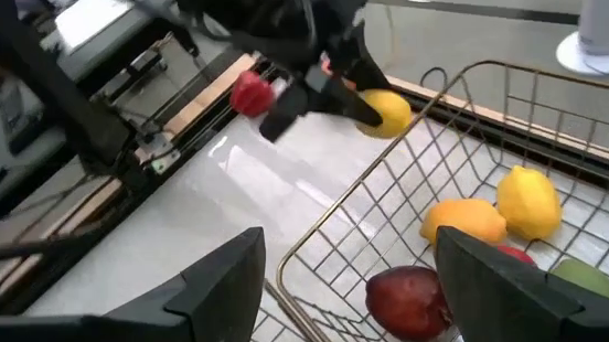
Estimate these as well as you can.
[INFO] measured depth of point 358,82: 0.38 meters
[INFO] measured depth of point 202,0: 0.32 meters
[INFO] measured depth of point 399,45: 2.23 meters
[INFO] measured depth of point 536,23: 1.83 meters
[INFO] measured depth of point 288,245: 0.47 meters
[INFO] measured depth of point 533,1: 1.95 meters
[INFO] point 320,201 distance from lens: 0.49 meters
